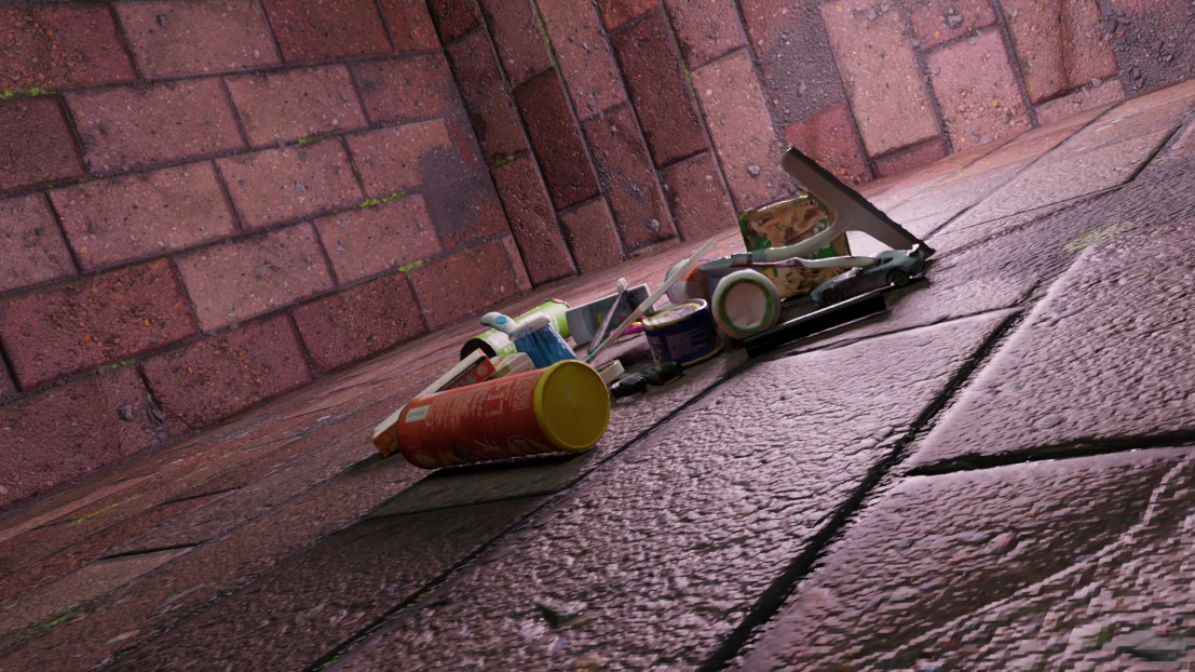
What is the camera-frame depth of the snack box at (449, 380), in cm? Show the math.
Edge pixels: (375, 447), (488, 357)
True size parallel to the image plane: about 16.5 cm
Size in pixels = sqrt((488 - 375)^2 + (447 - 357)^2) = 144 px
Focal length: about 990 px
Distance from the camera = focal length * true size / size in pixels = 990 * 16.5 / 144 = 113.4 cm
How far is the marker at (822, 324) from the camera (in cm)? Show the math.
Edge pixels: (745, 347), (884, 297)
True size parallel to the image plane: about 13.4 cm
Size in pixels = sqrt((884 - 745)^2 + (347 - 297)^2) = 148 px
Distance from the camera = focal length * true size / size in pixels = 990 * 13.4 / 148 = 89.6 cm
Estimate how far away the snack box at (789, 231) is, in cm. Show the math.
Edge pixels: (755, 207), (809, 294)
True size parallel to the image plane: about 12.2 cm
Size in pixels = sqrt((809 - 755)^2 + (294 - 207)^2) = 102 px
Distance from the camera = focal length * true size / size in pixels = 990 * 12.2 / 102 = 118.4 cm
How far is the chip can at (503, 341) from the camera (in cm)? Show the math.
Edge pixels: (460, 349), (567, 321)
True size parallel to the image plane: about 17.1 cm
Size in pixels = sqrt((567 - 460)^2 + (349 - 321)^2) = 111 px
Distance from the camera = focal length * true size / size in pixels = 990 * 17.1 / 111 = 152.5 cm
